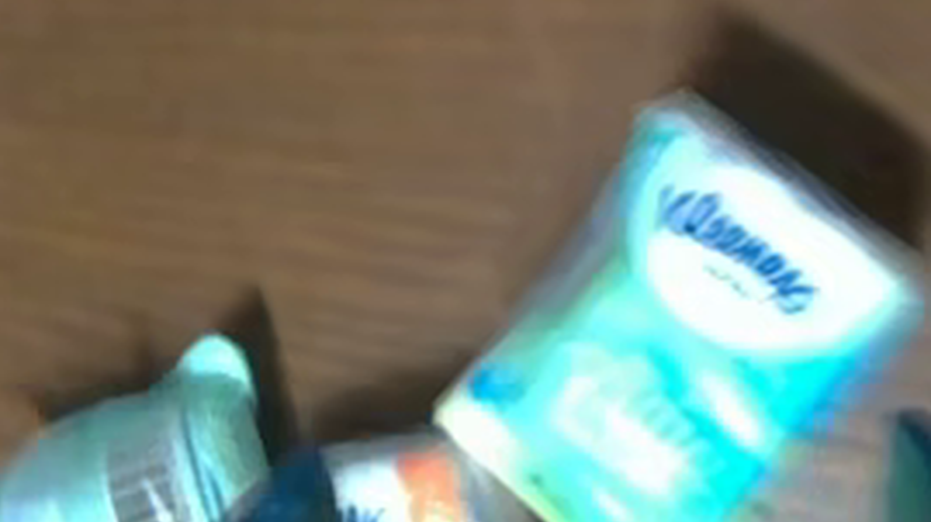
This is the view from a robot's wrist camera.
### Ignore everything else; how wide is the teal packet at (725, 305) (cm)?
My estimate is 4.8 centimeters.

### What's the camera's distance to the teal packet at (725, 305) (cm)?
Approximately 18.1 centimeters.

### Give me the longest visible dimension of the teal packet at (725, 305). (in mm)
I'd guess 73 millimeters.

